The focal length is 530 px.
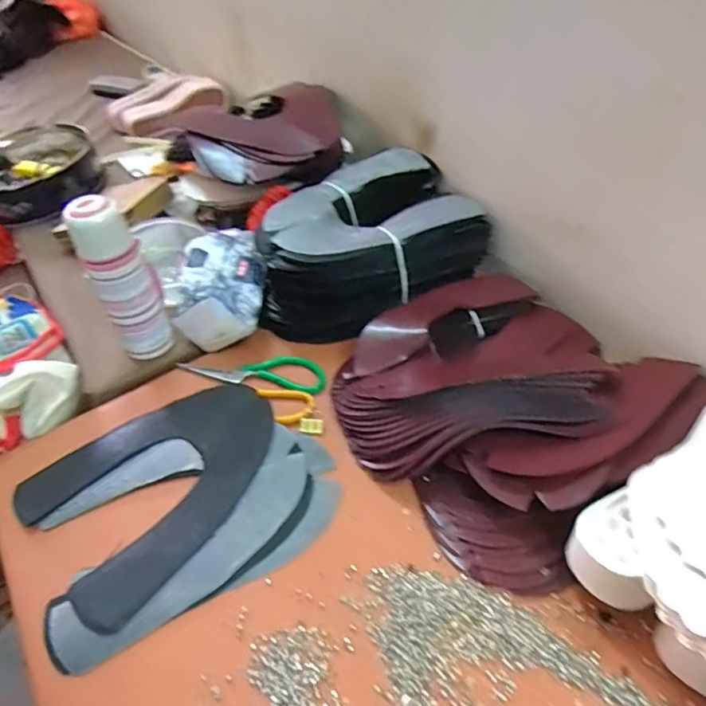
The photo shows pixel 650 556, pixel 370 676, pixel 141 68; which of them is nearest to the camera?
pixel 650 556

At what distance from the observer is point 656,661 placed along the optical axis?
43.7 cm

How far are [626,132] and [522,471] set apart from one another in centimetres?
39.7

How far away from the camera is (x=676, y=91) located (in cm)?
54.6

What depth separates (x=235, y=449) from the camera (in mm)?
583

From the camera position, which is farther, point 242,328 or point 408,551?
point 242,328

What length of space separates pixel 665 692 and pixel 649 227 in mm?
463

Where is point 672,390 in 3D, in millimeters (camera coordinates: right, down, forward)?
(336, 39, 556)

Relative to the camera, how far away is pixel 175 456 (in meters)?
0.592

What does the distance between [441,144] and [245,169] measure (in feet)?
0.919

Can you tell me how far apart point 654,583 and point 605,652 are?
10.9 cm

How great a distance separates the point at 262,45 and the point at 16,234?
2.061ft

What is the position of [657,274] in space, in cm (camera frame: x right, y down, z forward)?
(35.5, -9.1, 61.5)

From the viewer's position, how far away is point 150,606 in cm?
48.7

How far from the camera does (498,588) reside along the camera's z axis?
0.482m

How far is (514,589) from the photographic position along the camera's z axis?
1.581 feet

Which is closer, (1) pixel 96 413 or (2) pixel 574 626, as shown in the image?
(2) pixel 574 626

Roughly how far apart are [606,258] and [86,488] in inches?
25.99

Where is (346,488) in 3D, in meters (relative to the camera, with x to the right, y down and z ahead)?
(-0.007, 0.146, 0.566)

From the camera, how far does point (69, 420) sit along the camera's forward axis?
2.116 ft

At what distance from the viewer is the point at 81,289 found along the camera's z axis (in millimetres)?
805

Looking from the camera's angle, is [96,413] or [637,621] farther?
[96,413]

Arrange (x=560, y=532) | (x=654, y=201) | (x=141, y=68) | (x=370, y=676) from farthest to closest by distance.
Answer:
(x=141, y=68) > (x=654, y=201) > (x=560, y=532) > (x=370, y=676)
